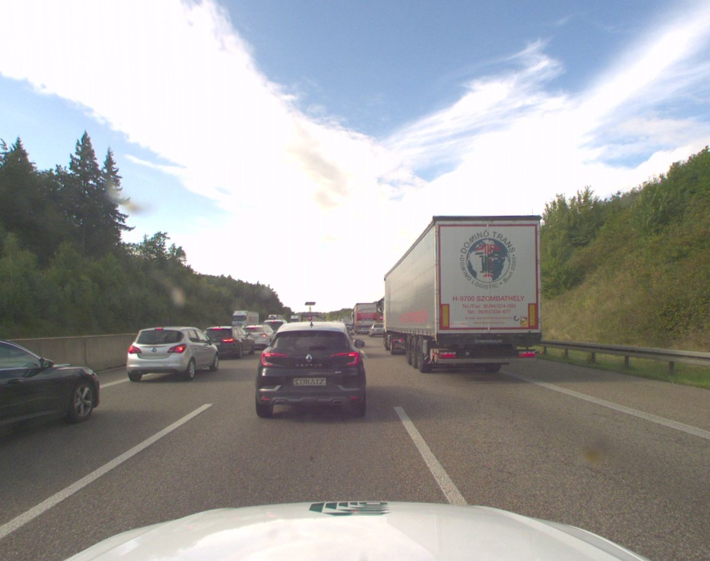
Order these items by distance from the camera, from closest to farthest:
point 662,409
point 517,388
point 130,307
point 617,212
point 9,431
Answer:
point 9,431
point 662,409
point 517,388
point 617,212
point 130,307

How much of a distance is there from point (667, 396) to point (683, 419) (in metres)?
2.37

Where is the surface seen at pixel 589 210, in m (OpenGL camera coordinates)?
(22.56, 6.47, -47.66)

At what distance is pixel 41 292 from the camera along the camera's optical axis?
48794mm

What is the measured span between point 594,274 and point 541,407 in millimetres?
30049

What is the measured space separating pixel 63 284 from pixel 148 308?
16.6m

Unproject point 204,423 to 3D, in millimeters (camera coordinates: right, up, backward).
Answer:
(-2362, -2192, -7203)

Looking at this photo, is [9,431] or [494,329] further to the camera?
[494,329]

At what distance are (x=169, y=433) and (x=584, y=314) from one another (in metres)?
26.4

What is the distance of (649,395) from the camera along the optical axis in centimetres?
940

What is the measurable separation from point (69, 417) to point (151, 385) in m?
4.99

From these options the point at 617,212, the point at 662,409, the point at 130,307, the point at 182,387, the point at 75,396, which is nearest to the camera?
the point at 75,396

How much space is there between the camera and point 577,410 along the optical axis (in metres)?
8.02

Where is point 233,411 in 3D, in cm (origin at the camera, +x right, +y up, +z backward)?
(-213, -225, -808)

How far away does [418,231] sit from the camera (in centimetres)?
1152

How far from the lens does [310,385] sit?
711 cm

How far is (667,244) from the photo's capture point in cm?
2673

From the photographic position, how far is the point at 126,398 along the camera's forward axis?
971 centimetres

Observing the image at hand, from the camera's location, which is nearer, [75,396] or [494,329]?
[75,396]

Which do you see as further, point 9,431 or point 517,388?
point 517,388

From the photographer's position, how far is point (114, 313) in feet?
202

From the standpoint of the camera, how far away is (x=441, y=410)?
8.19 meters

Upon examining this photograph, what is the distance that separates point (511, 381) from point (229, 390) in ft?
22.4
